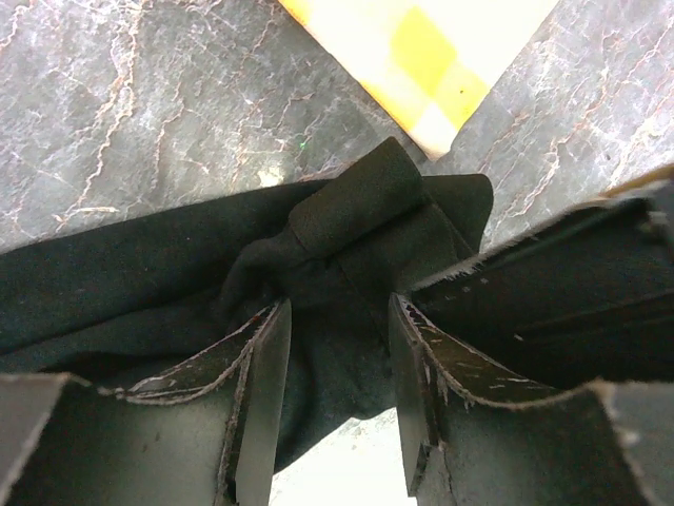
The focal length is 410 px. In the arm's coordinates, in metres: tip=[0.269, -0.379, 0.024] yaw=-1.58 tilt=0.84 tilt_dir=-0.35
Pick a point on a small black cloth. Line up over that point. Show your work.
Small black cloth: at (111, 305)
Spot straight below the gripper: (333, 303)
Offset right in the picture ≈ -0.074 m
Offset up in the picture ≈ 0.004 m
Picture right, in the arm's axes = (cos(yaw), sin(yaw)) = (cos(-1.58), sin(-1.58)) = (-0.009, -1.000)
Picture up, in the arm's axes = (-sin(yaw), cos(yaw)) = (1.000, -0.009)
Move = offset right · picture right + offset up · picture up = -0.074 · (-0.009, -1.000) + 0.004 · (1.000, -0.009) = (0.005, 0.074) m
Target = tip + move = (0.269, -0.379) + (0.005, 0.074) = (0.274, -0.305) m
Distance to move = √(0.005² + 0.074²) = 0.074 m
Lined up before moving (within 0.02 m)? 0.074 ≥ 0.02, so no
